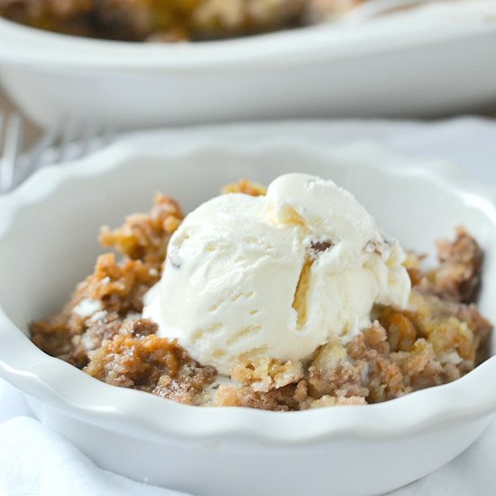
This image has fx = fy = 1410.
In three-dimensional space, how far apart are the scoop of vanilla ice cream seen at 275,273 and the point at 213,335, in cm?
2.1 cm.
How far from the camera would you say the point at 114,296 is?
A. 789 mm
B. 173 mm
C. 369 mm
C
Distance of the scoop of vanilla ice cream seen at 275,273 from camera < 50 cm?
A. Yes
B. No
A
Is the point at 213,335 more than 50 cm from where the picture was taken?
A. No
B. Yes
A
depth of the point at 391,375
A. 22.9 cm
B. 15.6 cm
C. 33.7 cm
C
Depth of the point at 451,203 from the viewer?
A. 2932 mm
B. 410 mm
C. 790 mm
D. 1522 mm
B
